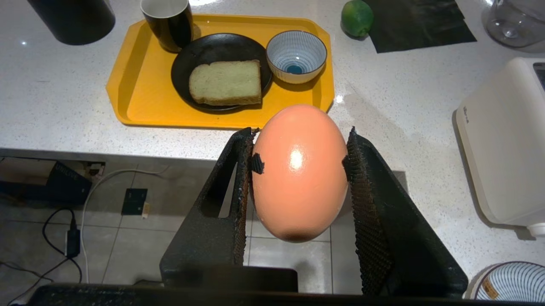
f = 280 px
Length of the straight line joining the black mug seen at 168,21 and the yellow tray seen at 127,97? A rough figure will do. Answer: 164 mm
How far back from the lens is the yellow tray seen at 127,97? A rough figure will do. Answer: 532 mm
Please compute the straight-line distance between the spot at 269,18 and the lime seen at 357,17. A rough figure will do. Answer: 193 mm
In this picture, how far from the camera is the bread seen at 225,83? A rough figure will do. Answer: 522 mm
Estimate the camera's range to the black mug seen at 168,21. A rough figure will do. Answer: 508 mm
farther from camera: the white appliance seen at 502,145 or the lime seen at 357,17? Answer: The lime
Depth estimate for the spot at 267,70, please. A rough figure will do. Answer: 554 mm
